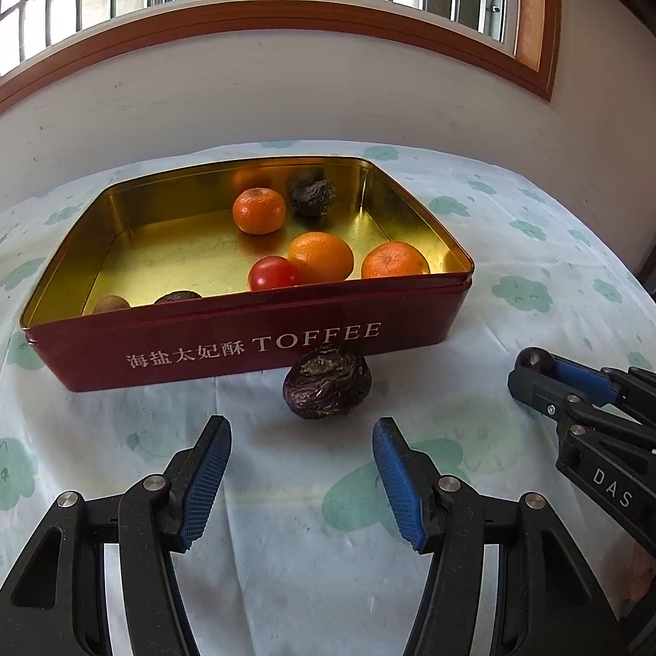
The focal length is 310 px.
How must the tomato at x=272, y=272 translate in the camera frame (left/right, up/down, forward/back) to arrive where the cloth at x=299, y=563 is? 0.6 inches to the right / 4.8 inches down / 2.6 inches back
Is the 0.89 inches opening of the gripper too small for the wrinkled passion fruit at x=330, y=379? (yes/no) Yes
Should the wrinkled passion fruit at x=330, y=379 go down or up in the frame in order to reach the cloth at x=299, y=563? Down
